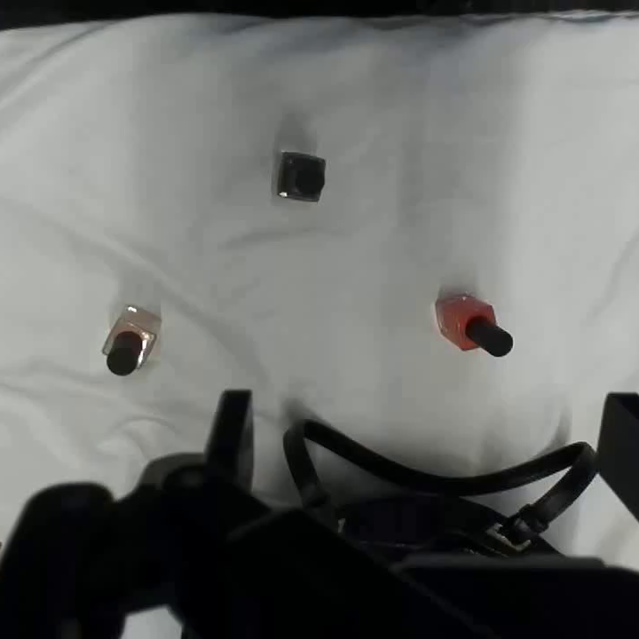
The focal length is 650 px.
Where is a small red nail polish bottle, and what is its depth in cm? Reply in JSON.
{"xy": [466, 316], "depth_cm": 44.3}
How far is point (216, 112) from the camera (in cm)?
42.1
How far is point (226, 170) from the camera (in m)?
0.43
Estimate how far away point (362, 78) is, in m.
0.43
